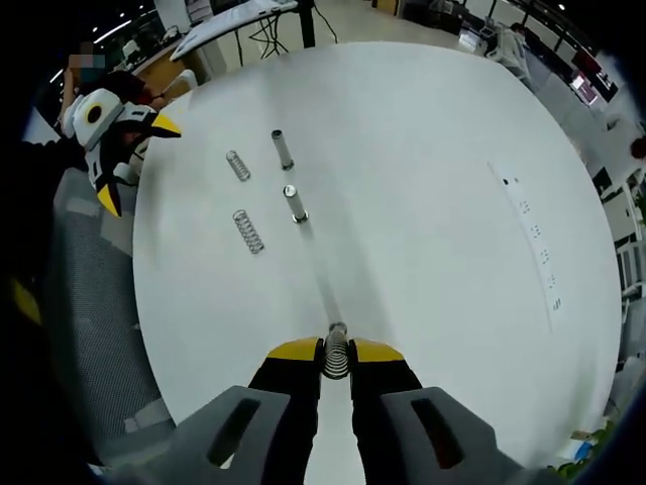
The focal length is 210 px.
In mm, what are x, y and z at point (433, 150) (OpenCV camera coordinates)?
(142, -134, 250)

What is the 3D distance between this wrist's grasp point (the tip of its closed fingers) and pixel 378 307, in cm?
8.6

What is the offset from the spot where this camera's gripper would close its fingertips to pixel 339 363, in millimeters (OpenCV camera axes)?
(1, 2, -21)

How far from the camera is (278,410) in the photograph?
0.157ft

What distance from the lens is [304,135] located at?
0.259 m

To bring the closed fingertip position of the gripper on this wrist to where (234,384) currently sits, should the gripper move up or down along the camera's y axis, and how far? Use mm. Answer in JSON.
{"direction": "down", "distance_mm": 88}

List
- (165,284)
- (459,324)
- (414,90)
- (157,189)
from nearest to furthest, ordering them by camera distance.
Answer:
1. (459,324)
2. (165,284)
3. (157,189)
4. (414,90)

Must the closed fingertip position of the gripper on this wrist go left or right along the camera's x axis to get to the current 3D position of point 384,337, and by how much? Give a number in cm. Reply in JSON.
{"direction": "right", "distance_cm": 4.8}

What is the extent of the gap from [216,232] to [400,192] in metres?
0.220

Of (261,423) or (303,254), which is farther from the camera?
(303,254)

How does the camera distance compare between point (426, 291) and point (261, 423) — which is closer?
point (261, 423)

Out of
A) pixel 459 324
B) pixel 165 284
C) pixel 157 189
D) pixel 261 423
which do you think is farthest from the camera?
pixel 157 189

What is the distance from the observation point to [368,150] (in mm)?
250

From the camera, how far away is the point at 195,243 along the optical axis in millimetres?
224

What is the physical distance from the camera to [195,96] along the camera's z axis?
12.60 inches

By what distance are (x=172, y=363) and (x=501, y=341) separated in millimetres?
411

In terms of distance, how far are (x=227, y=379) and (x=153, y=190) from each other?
1.001 ft

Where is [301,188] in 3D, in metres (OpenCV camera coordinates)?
(-0.034, -0.067, 0.237)

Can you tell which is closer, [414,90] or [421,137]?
[421,137]

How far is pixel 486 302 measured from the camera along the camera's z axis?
0.640 ft

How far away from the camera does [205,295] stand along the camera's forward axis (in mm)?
207

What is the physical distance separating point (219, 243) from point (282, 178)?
106mm

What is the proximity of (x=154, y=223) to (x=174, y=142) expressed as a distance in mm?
164

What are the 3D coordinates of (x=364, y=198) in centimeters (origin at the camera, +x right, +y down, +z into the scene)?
(3.7, -5.4, 23.1)

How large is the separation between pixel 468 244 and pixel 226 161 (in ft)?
1.083

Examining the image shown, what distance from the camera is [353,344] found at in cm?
11.0

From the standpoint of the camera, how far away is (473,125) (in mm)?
268
